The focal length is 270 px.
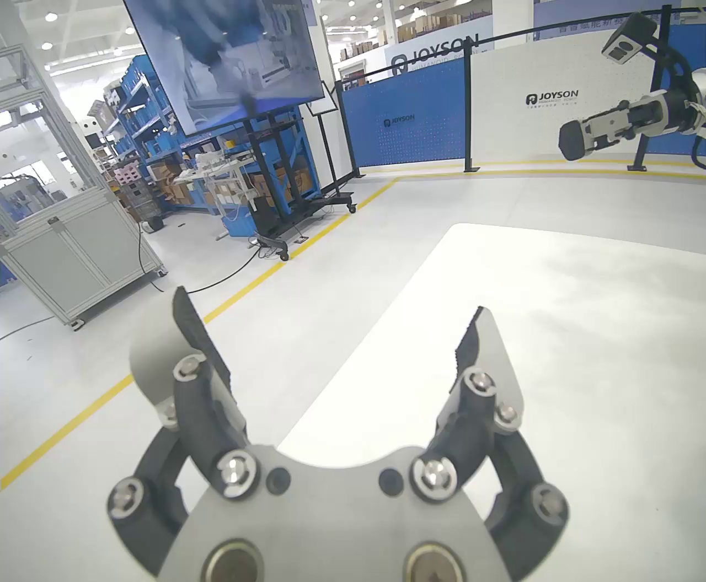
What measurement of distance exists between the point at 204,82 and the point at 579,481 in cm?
243.4

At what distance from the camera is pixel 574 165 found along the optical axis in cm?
235.3

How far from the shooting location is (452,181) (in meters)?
2.780

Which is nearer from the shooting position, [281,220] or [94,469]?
[94,469]

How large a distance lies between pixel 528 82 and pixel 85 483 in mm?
3992

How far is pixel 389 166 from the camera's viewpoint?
3.529 m

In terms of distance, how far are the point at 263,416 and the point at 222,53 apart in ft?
7.555

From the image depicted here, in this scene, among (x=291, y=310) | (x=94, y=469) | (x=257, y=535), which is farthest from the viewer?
(x=291, y=310)

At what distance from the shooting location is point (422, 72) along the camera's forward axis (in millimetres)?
2576

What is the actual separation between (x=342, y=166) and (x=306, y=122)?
0.785 meters

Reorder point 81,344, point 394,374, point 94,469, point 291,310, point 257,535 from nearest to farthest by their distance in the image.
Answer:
point 257,535 < point 394,374 < point 94,469 < point 291,310 < point 81,344

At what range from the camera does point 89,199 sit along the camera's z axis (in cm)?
201.4

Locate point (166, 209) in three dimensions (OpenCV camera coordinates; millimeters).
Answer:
(-3465, -1763, 5229)

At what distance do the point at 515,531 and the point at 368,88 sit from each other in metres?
3.854

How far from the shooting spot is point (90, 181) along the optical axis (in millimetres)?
2051

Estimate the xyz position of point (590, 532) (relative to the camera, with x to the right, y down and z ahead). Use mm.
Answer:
(253, 237, 229)

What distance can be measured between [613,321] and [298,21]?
2990 mm

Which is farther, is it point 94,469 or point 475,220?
point 475,220

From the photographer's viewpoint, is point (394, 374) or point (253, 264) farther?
point (253, 264)

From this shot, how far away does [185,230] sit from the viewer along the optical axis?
3.970 meters

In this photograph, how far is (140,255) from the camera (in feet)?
7.839

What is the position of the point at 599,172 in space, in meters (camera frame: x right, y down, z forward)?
(2.305, -1.091, 2.149)

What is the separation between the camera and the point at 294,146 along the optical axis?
113.72 inches
